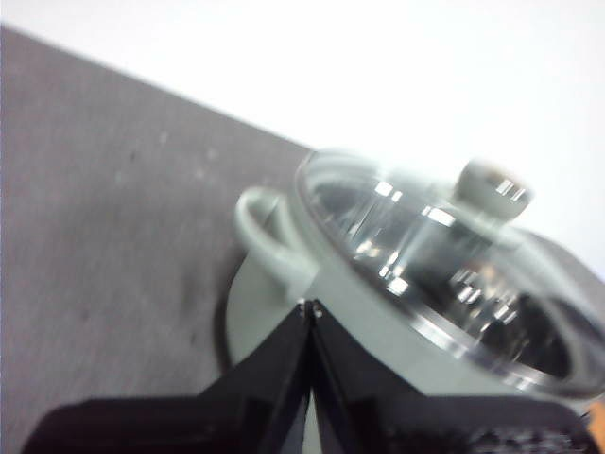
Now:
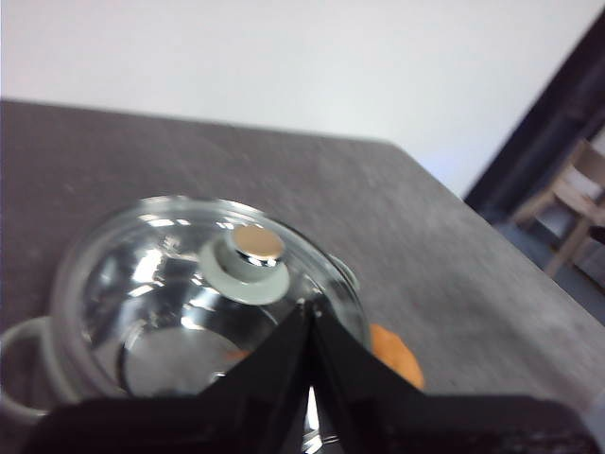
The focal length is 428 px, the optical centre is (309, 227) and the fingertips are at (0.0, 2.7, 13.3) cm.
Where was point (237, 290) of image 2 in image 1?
[474, 218]
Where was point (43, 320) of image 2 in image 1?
[279, 195]
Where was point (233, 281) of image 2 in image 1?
[473, 210]
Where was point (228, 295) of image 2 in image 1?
[463, 222]
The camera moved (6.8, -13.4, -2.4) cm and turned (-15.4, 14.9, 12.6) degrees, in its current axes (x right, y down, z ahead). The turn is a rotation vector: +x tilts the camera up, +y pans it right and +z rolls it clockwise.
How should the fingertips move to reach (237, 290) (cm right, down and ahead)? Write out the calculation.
Same point in image 1: (474, 218)
Lens distortion: small
Without the rotation = (474, 218) rotated by (15.4, -14.9, -12.6) degrees = (342, 80)
Shift in y = 80 − 290 = -210 px
Pixels from centre = 80 − 227 = -147 px
Depth = (focal length × move down − pixels from centre × move ahead) ÷ shift = (428 × (-13.4) − (-147) × (-2.4)) ÷ (-210) = (-5735.2 − 352.8) ÷ (-210) = -6088 ÷ (-210) = 29.0 cm
Right of the camera = (x − centre x) × depth ÷ focal length = (237 − 309) × 29.0 ÷ 428 = -4.9 cm
Down from the camera = (y − centre y) × depth ÷ focal length = (290 − 227) × 29.0 ÷ 428 = 4.3 cm
From the fingertips = (right, down, depth) − fingertips = (-4.9, 4.3, 29.0) − (0.0, 2.7, 13.3) = (-4.9, 1.6, 15.7) cm
Would closing now pinch that exact spot? no
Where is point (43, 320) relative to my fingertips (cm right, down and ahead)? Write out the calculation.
Same point in image 1: (279, 195)
Lens distortion: small
Without the rotation = (279, 195) rotated by (15.4, -14.9, -12.6) degrees = (136, 90)
Shift in y = 90 − 320 = -230 px
Pixels from centre = 90 − 227 = -137 px
Depth = (focal length × move down − pixels from centre × move ahead) ÷ shift = (428 × (-13.4) − (-137) × (-2.4)) ÷ (-230) = (-5735.2 − 328.8) ÷ (-230) = -6064 ÷ (-230) = 26.4 cm
Right of the camera = (x − centre x) × depth ÷ focal length = (43 − 309) × 26.4 ÷ 428 = -16.4 cm
Down from the camera = (y − centre y) × depth ÷ focal length = (320 − 227) × 26.4 ÷ 428 = 5.7 cm
From the fingertips = (right, down, depth) − fingertips = (-16.4, 5.7, 26.4) − (0.0, 2.7, 13.3) = (-16.4, 3.0, 13.1) cm
Would closing now pinch that exact spot? no
